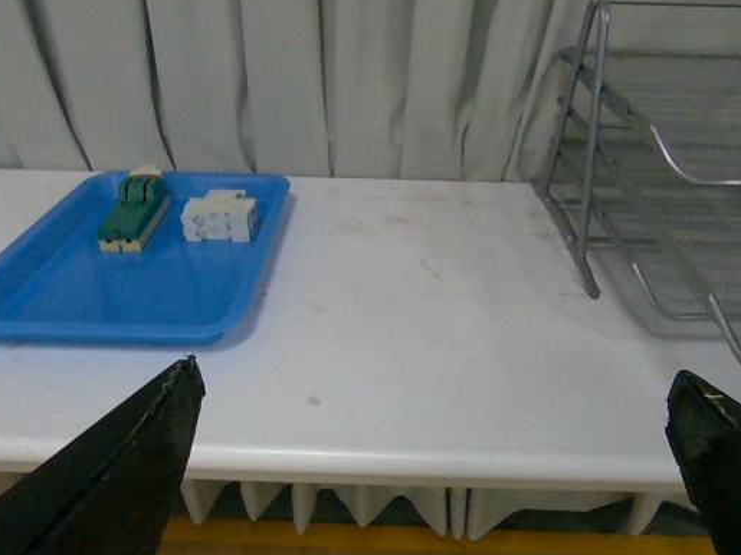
Q: The rack at [662, 148], relative to the gripper: left side or right side?
A: Right.
Q: How far to go forward till I'm level with the rack at [662, 148]? No need to be exact. Don't use digits.
A: Thirty-five centimetres.
